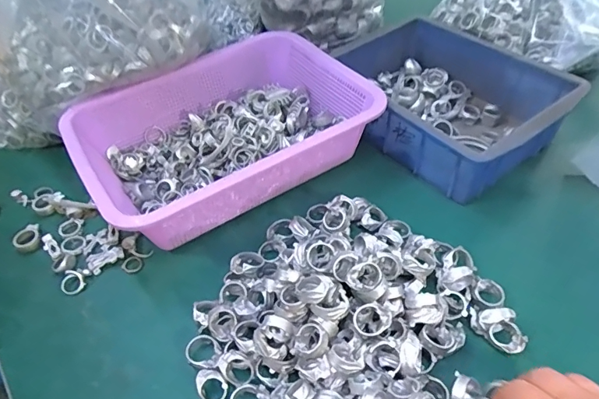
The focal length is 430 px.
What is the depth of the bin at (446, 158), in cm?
50.7
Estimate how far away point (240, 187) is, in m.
0.446
